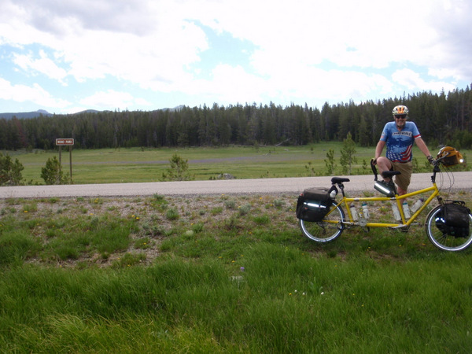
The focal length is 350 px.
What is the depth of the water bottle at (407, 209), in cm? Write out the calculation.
Endpoints: (404, 200), (408, 219)
Physical span ≈ 30.6 cm
Apparent span = sqrt((408 - 404)^2 + (219 - 200)^2) = 19 px
Distance from the camera = focal length * physical span / apparent span = 350 * 30.6 / 19 = 563.7 cm
